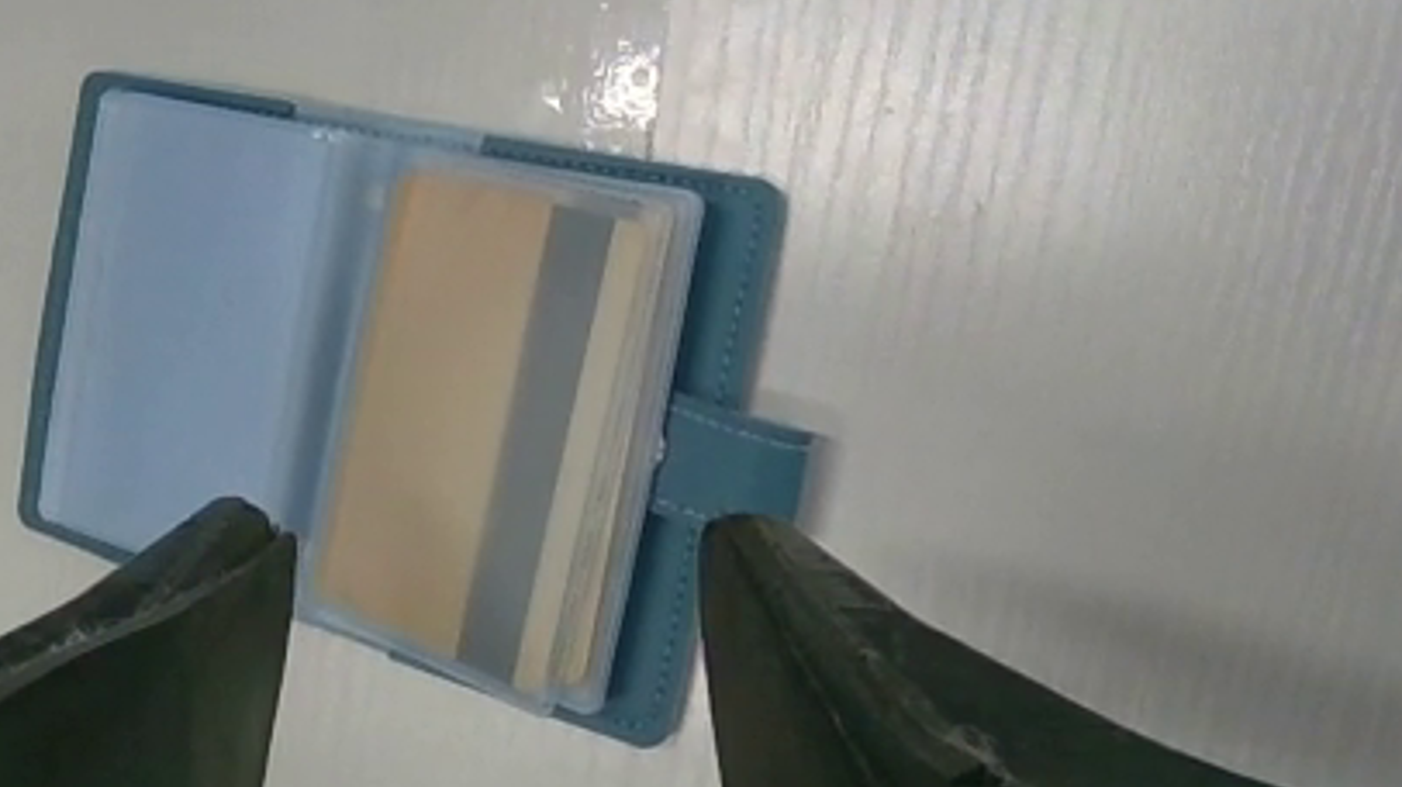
[request] To grasp the card holder, what opening width is needed?
[reply] 10.1 cm
[request] Range to the card holder?
[reply] 25.5 cm
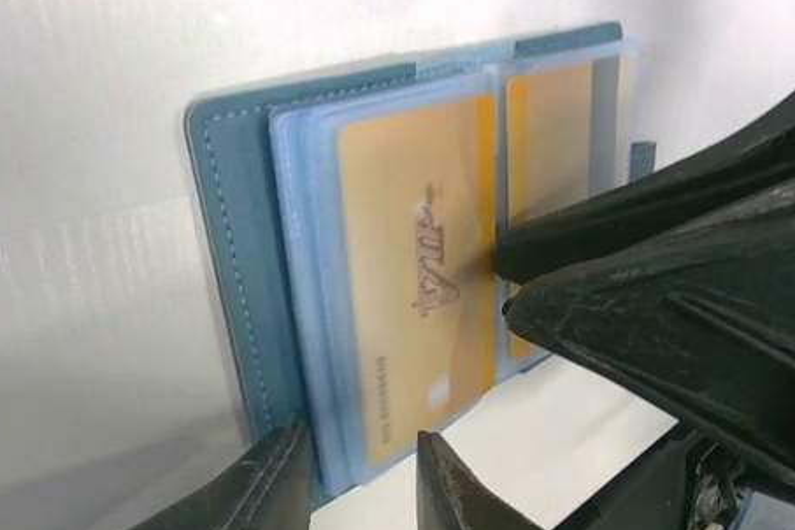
[request] Range to the tan card near x=416, y=167?
[reply] 16.2 cm
